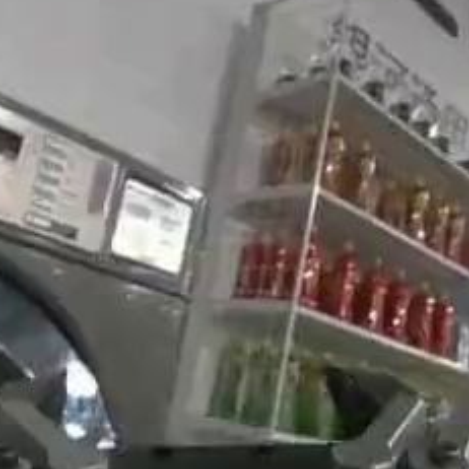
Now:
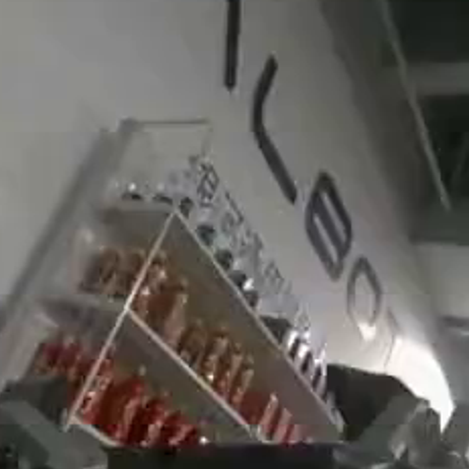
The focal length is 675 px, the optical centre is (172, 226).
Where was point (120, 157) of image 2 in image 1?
[262, 45]
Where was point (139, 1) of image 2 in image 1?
out of view
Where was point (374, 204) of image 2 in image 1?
out of view
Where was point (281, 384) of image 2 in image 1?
out of view
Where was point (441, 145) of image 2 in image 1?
out of view
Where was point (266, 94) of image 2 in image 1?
out of view
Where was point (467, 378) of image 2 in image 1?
out of view
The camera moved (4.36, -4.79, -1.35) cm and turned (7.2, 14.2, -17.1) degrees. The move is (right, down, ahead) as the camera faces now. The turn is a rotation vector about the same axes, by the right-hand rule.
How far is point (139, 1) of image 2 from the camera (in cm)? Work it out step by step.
In image 1: out of view, so can't triangulate
Estimated depth ≈ 227.0 cm
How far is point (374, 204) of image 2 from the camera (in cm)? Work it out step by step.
In image 1: out of view, so can't triangulate
Estimated depth ≈ 430.1 cm
